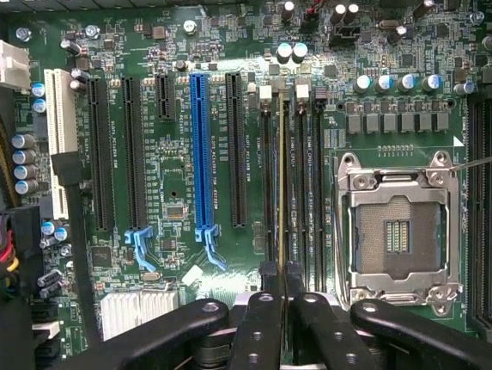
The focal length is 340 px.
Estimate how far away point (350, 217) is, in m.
0.202
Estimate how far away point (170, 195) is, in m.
0.206
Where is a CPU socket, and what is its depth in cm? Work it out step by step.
Location: (397, 223)
Edge pixels: (334, 235), (459, 232)
Span in the image = √((459 - 334)² + (235 - 232)²) = 125 px
Real span ≈ 7.7 cm
Distance from the camera = focal length × real span / span in the image = 340 × 7.7 / 125 = 20.9 cm
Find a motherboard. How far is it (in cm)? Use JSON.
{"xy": [249, 133], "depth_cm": 20.4}
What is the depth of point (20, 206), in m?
0.204
